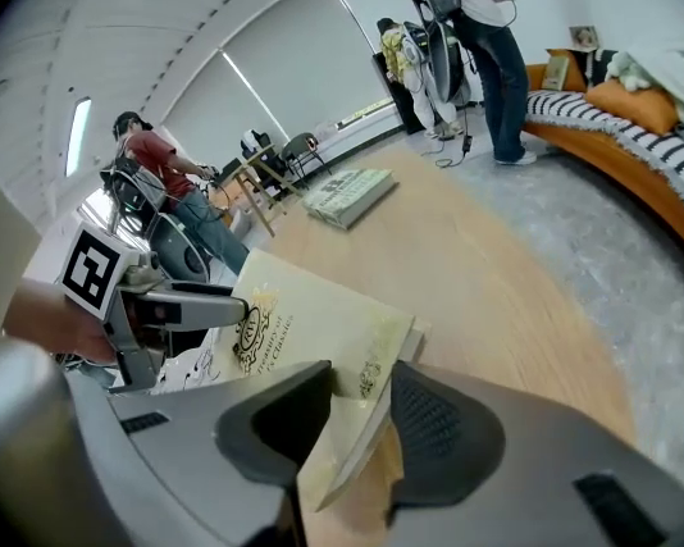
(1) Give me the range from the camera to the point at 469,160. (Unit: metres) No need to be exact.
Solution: 1.1
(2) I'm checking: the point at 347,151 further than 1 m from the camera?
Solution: Yes
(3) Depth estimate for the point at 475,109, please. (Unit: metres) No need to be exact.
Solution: 1.6
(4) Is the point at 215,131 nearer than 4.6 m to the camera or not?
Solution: Yes
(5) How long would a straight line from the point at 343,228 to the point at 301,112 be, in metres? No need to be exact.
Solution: 3.0
